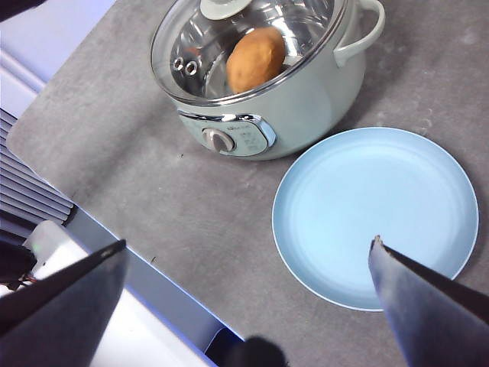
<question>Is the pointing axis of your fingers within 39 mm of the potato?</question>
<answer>No</answer>
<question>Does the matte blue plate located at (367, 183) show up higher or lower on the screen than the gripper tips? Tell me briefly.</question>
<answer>In the picture, the matte blue plate located at (367, 183) appears higher than the gripper tips.</answer>
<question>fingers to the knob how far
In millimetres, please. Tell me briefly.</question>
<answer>Measured from the fingertips, the knob is 268 mm away.</answer>
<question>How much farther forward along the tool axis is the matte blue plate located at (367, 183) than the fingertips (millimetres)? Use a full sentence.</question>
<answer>Looking down the gripper's axis, the fingertips are behind the matte blue plate by 245 mm.</answer>
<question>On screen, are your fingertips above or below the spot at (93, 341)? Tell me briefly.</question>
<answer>In the photo, the fingertips are above the spot at (93, 341).</answer>
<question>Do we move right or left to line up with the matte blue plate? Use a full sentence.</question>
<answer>With the gripper as reference, the matte blue plate sits to the right.</answer>
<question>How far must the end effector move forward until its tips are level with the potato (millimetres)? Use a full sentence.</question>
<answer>The remaining forward travel before the fingers are even with the potato is 314 mm.</answer>
